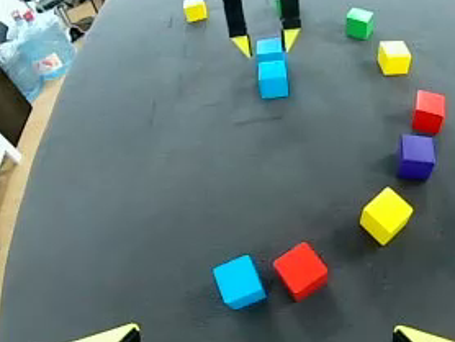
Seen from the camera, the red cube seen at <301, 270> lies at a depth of 10 inches.
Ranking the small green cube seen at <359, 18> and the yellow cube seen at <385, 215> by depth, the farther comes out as the small green cube.
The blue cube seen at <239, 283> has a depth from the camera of 10 inches.
